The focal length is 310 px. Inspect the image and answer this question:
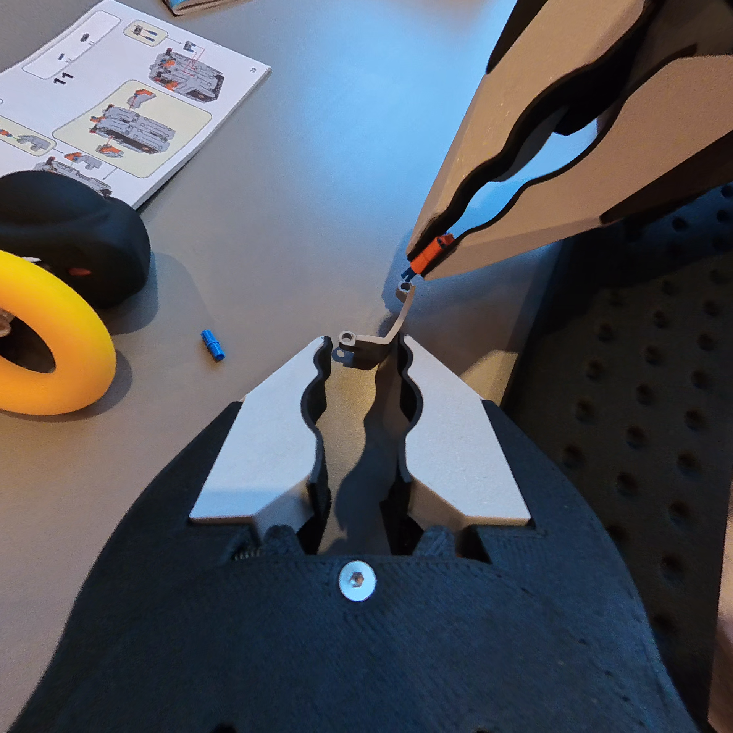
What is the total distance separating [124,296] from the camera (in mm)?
132

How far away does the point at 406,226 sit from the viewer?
181mm

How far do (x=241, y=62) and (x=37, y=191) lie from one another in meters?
0.174

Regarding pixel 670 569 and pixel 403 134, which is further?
pixel 403 134

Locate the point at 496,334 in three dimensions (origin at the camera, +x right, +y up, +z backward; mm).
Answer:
(70, 17, -166)

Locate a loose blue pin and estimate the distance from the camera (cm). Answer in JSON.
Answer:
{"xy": [213, 345], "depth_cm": 14.5}

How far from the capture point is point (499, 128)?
0.104 meters

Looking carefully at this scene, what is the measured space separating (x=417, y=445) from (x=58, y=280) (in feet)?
0.438

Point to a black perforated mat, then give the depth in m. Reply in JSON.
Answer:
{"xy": [634, 397], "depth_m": 0.139}

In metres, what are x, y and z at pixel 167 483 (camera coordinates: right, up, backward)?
(-0.045, -0.027, -0.070)

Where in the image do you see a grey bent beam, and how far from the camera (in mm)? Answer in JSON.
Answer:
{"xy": [368, 339], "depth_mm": 133}

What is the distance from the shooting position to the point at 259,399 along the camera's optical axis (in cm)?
9.5

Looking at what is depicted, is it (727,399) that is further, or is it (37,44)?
(37,44)

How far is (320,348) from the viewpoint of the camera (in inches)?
4.76

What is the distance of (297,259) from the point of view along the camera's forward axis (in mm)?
169

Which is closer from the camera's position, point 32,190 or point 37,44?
point 32,190

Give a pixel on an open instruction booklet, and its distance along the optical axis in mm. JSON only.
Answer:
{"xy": [131, 98], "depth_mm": 188}

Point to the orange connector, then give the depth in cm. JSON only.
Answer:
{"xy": [429, 251], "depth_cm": 13.1}

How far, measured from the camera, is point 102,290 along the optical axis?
124mm

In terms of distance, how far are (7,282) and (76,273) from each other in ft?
0.071

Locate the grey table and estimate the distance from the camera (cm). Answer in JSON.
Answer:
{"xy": [316, 178], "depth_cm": 18.5}

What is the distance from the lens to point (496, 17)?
0.248 metres

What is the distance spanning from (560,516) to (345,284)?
0.138 metres
